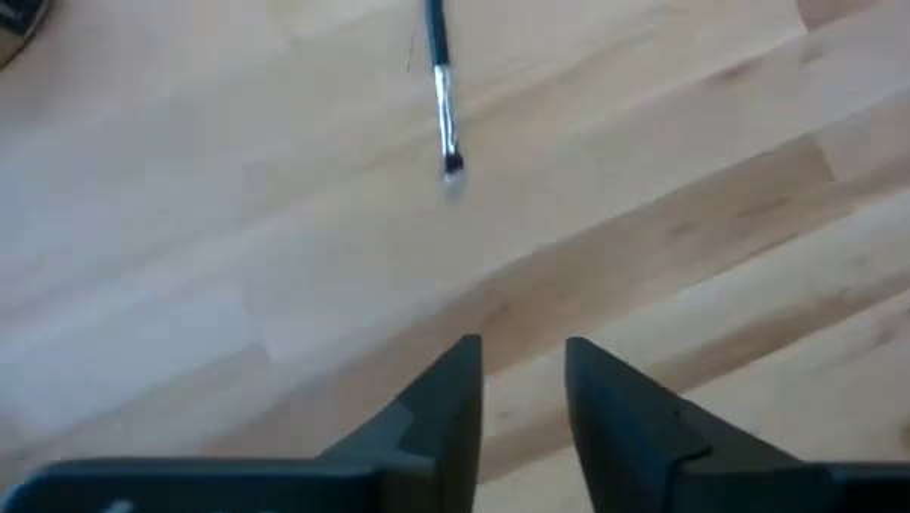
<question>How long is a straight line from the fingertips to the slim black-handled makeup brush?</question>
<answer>~133 mm.</answer>
